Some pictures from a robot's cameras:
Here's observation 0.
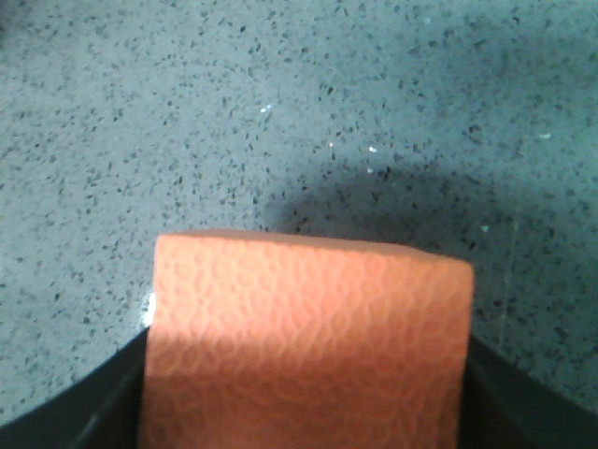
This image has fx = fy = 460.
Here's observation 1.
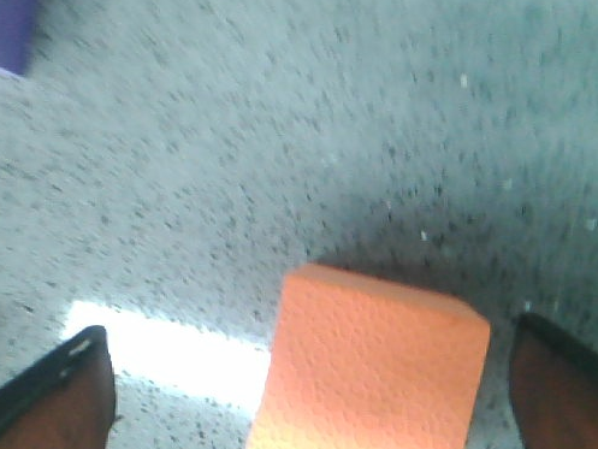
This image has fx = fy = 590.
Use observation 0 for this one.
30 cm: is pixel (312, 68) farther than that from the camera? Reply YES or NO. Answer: NO.
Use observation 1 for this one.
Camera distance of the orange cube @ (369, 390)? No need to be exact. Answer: 16 cm or so.
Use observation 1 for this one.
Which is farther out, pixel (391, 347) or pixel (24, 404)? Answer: Pixel (391, 347) is the farther one.
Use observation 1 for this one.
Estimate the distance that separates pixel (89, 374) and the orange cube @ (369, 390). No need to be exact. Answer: My estimate is 8 cm.
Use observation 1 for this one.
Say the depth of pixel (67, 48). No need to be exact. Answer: Looks like 24 cm.
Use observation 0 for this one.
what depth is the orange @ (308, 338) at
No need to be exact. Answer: Looks like 8 cm.
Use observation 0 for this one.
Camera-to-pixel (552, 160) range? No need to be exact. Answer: 16 cm.
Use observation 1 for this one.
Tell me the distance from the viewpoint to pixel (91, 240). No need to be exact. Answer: The camera is 24 cm from pixel (91, 240).
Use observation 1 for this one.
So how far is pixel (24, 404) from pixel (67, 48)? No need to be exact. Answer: 19 cm
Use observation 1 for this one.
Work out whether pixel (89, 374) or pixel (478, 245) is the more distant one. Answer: Farther: pixel (478, 245)
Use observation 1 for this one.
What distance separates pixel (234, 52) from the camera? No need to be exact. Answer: I'd say 23 cm.
